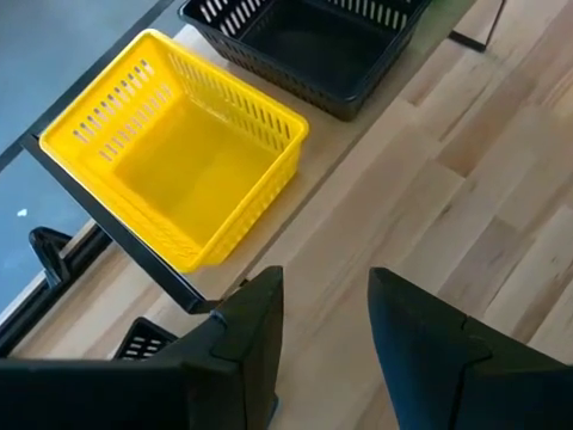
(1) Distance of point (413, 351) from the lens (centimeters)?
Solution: About 7.5 cm
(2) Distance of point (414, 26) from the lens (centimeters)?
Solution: About 27.0 cm
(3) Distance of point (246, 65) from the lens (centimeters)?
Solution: About 31.8 cm
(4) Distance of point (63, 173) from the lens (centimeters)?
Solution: About 28.3 cm
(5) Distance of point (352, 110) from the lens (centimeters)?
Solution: About 26.9 cm
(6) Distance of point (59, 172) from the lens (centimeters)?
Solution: About 28.6 cm
